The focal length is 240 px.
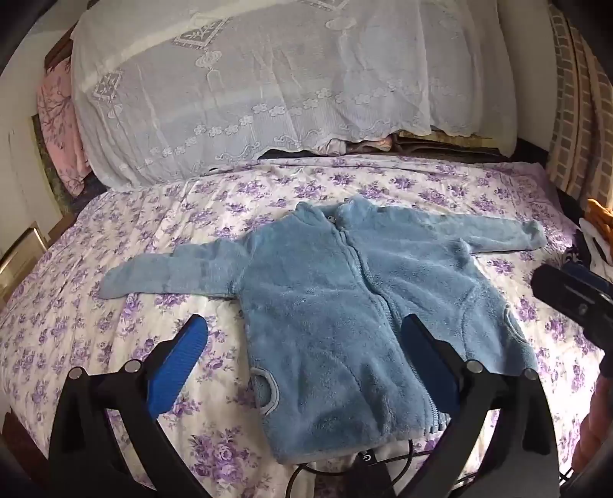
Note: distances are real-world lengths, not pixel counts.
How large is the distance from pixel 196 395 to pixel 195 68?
901 millimetres

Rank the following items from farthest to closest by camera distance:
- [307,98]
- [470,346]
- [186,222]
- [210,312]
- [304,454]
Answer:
[307,98] → [186,222] → [210,312] → [470,346] → [304,454]

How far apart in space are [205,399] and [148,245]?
38.0 cm

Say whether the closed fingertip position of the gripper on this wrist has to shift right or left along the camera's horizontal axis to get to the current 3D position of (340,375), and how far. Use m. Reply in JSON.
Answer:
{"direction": "right", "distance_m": 0.037}

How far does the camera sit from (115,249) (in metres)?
0.486

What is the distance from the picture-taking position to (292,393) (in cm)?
20.0

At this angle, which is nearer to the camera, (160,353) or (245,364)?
(160,353)

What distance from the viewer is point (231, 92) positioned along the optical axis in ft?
2.088

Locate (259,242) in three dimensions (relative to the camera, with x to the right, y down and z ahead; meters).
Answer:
(-0.078, -0.017, 0.415)

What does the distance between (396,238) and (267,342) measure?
271mm

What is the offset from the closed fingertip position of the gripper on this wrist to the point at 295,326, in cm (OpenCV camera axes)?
(-0.8, 5.3, 13.8)

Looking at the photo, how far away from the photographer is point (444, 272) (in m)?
0.294

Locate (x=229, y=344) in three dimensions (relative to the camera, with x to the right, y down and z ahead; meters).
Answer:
(-0.094, 0.119, 0.275)

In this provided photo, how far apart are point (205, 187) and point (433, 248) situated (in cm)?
62.1

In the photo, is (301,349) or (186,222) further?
(186,222)

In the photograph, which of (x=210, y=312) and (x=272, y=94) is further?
(x=272, y=94)

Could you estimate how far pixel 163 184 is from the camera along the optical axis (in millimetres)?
747

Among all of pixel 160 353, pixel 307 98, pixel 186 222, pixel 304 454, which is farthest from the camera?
pixel 307 98

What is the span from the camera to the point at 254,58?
1.848 feet

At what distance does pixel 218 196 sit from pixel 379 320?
518 mm

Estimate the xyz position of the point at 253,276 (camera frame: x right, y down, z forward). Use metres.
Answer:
(-0.073, 0.035, 0.339)

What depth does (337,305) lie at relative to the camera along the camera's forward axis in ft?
0.915

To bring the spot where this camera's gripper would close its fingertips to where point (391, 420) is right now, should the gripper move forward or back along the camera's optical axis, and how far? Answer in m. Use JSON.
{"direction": "forward", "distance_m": 0.025}

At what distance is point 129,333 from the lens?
26.7 centimetres

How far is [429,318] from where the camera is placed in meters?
0.250

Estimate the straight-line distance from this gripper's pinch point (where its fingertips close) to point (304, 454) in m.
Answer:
0.136

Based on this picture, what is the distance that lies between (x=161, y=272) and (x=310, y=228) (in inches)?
11.04
